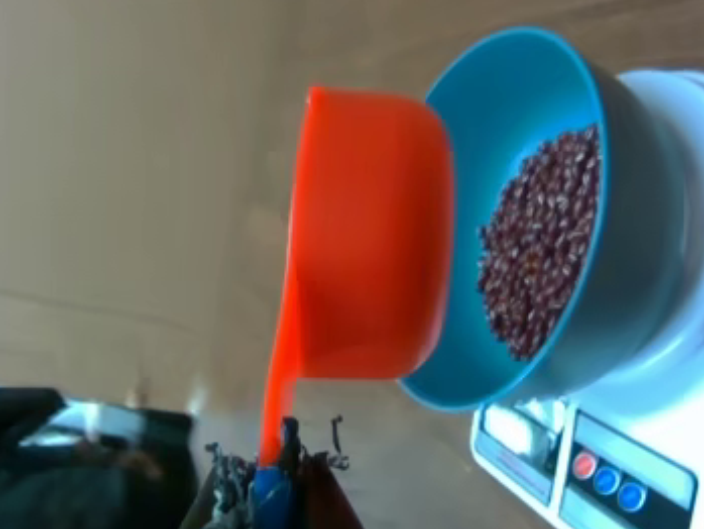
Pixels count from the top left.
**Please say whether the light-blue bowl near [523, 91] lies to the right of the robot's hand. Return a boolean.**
true

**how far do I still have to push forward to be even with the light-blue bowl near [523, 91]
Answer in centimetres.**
25 centimetres

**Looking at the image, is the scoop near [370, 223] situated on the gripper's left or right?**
right

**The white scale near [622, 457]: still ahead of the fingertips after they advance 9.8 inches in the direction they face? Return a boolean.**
false

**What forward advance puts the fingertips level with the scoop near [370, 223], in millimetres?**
36 millimetres

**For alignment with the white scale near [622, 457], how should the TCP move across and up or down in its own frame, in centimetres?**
right 14 centimetres and down 13 centimetres

